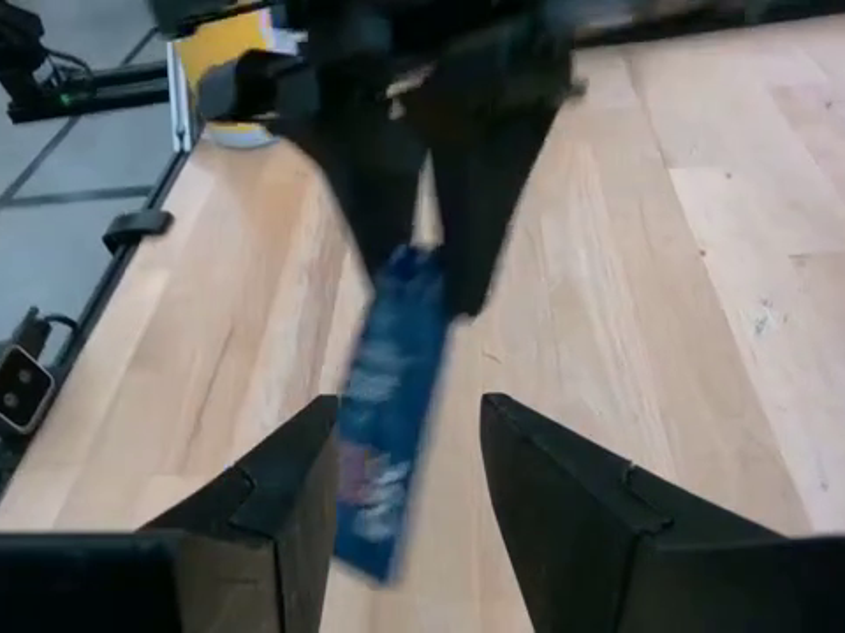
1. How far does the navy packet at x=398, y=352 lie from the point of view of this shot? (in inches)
7.0 inches, roughly.
